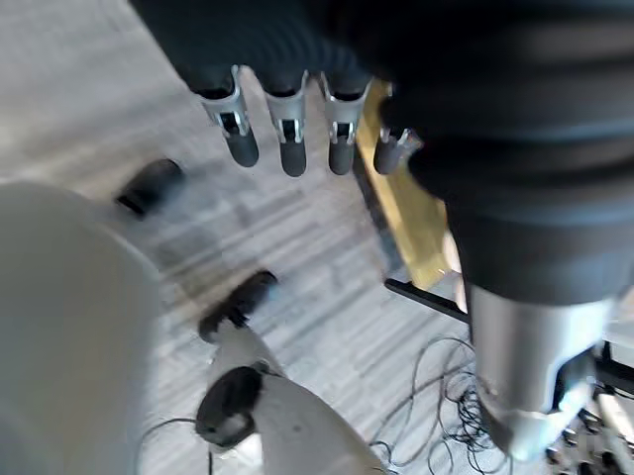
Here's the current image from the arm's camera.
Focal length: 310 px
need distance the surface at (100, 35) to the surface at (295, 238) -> Around 52.0 centimeters
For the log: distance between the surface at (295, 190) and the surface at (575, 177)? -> Around 67.0 centimeters
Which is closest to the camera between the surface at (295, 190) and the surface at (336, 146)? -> The surface at (336, 146)
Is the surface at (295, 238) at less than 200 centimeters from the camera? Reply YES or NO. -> YES
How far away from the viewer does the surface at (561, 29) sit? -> Around 5.2 centimeters
